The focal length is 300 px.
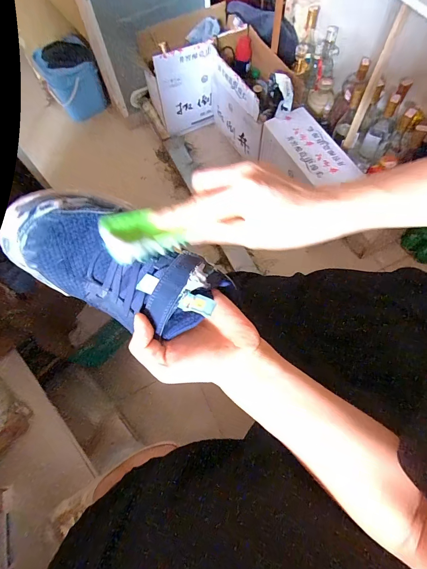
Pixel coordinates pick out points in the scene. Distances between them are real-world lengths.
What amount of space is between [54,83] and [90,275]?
1.596 m

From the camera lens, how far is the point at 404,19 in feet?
2.470

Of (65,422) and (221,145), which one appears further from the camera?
(221,145)

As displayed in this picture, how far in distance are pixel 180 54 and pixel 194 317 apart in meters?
1.311

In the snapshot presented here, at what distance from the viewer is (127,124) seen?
156.2cm

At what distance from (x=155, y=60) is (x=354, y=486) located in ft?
4.724

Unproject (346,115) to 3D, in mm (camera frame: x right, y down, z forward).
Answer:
(495, -627, 1130)

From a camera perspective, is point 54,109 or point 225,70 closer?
point 225,70

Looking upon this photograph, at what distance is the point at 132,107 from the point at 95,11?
0.375m

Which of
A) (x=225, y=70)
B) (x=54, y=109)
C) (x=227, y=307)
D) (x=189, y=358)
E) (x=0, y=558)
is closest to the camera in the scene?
(x=189, y=358)

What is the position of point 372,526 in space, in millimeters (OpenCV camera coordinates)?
(132, 200, 251)

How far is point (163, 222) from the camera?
0.262m

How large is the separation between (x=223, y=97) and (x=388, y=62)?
2.006 ft

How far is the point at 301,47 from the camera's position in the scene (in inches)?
50.22

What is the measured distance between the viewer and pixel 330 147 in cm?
105.4

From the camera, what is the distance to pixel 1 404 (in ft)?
2.010

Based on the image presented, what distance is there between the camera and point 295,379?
0.862ft

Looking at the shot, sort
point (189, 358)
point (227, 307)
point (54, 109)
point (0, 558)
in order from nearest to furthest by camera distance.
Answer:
point (189, 358) < point (227, 307) < point (0, 558) < point (54, 109)

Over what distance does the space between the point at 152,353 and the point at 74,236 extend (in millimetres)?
113

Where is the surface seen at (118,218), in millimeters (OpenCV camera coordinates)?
(-79, -55, 251)

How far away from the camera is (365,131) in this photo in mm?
1209

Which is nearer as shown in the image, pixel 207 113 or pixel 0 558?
pixel 0 558

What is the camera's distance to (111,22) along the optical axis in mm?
1164
